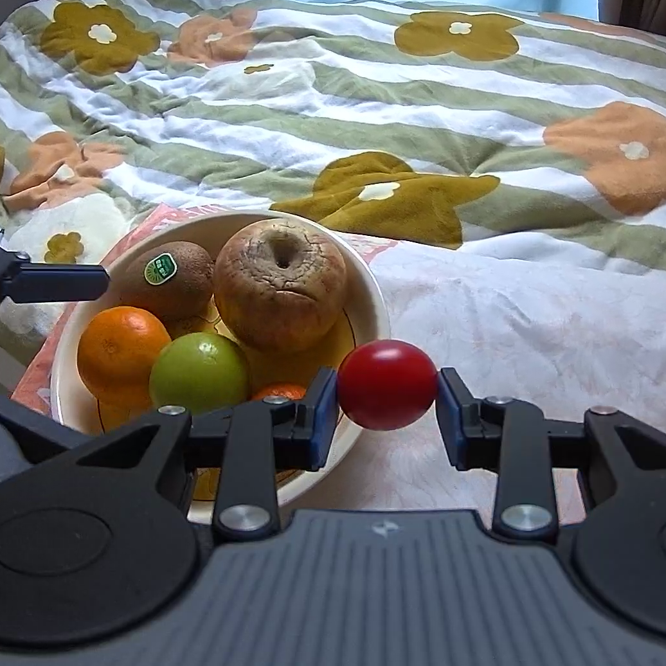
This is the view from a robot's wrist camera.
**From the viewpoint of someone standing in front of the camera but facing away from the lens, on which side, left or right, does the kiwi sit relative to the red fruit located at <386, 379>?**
left

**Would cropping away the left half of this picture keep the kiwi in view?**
no

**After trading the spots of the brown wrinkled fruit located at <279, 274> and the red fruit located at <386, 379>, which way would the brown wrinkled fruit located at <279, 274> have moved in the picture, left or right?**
right

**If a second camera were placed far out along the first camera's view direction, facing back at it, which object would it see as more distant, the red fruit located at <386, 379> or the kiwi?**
the red fruit

